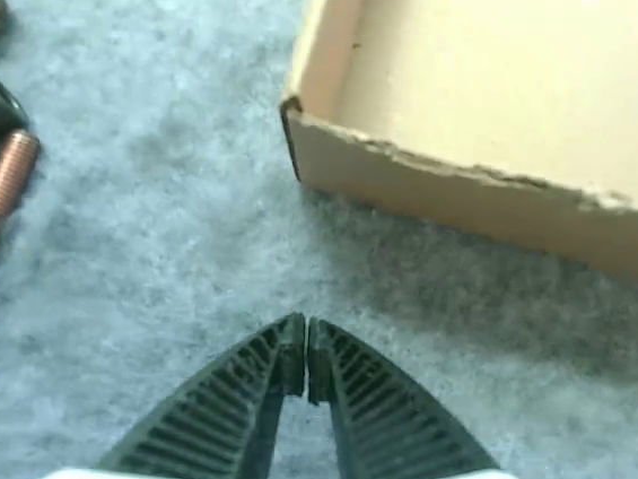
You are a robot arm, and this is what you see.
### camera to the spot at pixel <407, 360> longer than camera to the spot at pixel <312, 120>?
yes

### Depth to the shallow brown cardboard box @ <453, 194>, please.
0.119 m

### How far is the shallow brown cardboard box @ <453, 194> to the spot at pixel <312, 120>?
0.039 m

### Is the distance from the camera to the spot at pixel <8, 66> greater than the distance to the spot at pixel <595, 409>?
yes

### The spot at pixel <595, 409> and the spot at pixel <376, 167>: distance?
0.093 m

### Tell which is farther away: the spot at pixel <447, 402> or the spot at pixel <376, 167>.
the spot at pixel <447, 402>

